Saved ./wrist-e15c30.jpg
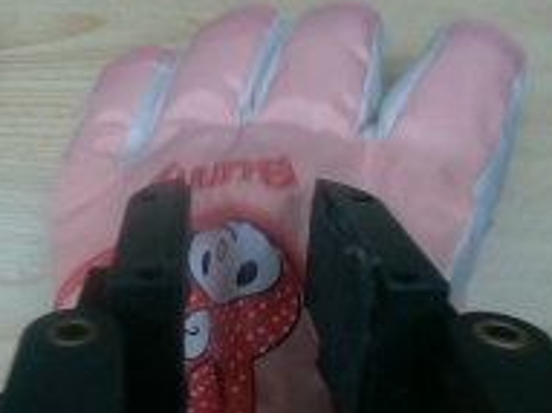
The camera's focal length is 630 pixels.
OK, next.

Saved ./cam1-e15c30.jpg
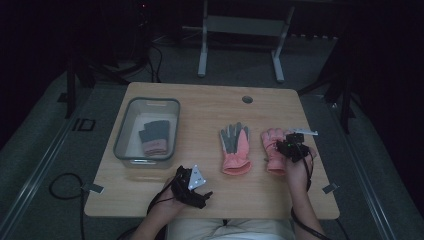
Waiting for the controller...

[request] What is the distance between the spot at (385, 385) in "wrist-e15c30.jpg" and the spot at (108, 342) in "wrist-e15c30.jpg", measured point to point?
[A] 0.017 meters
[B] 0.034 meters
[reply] B
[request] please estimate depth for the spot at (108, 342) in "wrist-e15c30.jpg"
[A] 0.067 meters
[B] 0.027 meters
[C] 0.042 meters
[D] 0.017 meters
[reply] A
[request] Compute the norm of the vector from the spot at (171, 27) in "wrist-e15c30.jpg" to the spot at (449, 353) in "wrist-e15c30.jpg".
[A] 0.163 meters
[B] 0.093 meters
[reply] A
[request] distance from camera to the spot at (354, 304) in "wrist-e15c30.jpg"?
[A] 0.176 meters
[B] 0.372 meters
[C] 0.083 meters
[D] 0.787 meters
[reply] C
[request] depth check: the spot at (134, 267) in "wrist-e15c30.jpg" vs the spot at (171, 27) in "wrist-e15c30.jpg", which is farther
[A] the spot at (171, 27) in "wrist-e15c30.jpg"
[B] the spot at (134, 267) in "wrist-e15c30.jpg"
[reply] A
